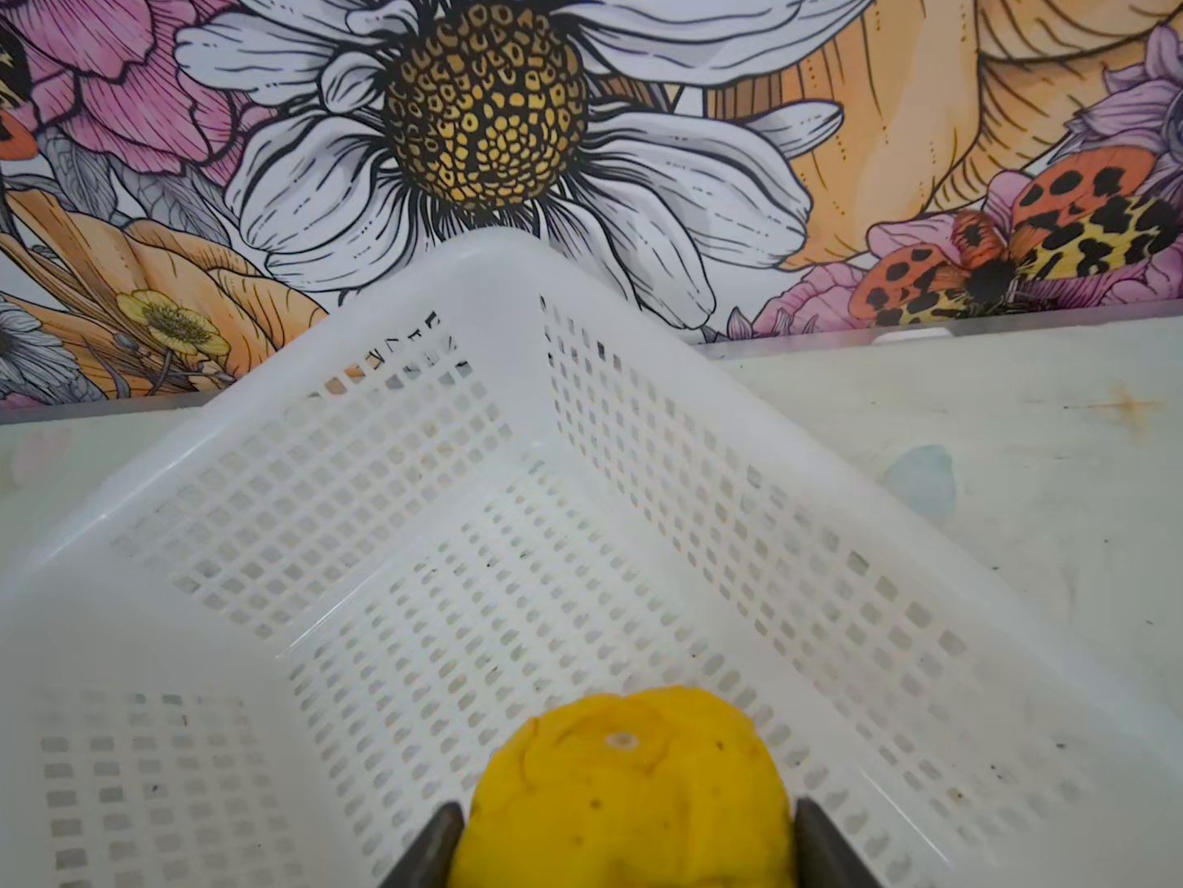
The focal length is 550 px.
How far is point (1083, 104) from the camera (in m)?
0.233
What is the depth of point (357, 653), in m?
0.282
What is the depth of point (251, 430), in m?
0.238
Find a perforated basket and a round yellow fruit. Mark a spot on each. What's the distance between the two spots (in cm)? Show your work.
Perforated basket: pixel (489, 512), depth ≈ 30.3 cm
Round yellow fruit: pixel (625, 865), depth ≈ 7.2 cm
Gap across the image ≈ 8.9 cm
Depth gap = 30.3 - 7.2 = 23.1 cm
Distance = √(gap across the image² + depth gap²) = √(8.9² + 23.1²) = 24.8 cm
